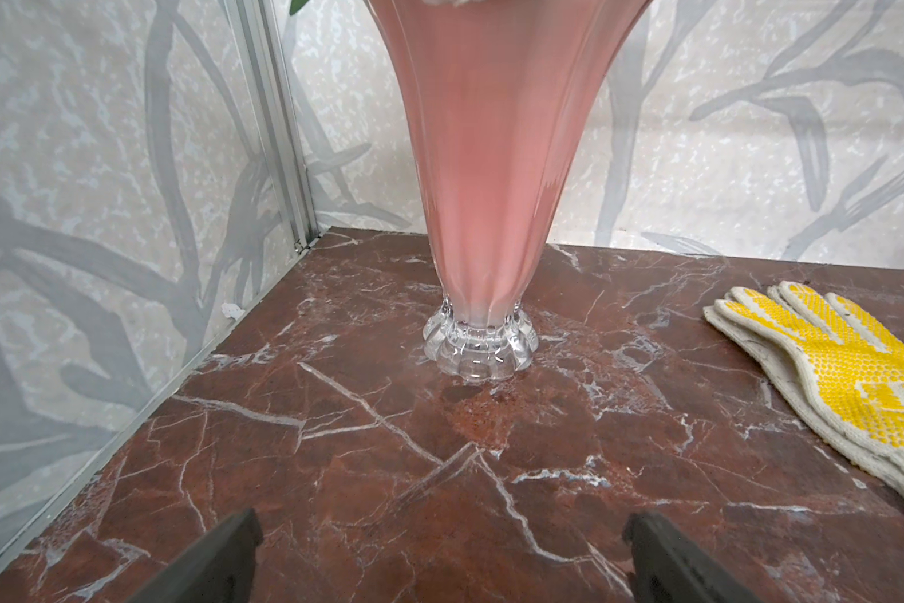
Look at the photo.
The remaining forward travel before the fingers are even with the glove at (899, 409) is 0.13 m.
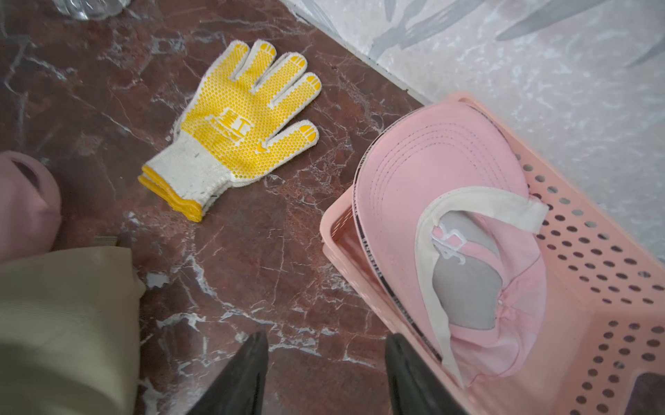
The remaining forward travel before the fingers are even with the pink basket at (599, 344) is 0.10 m.
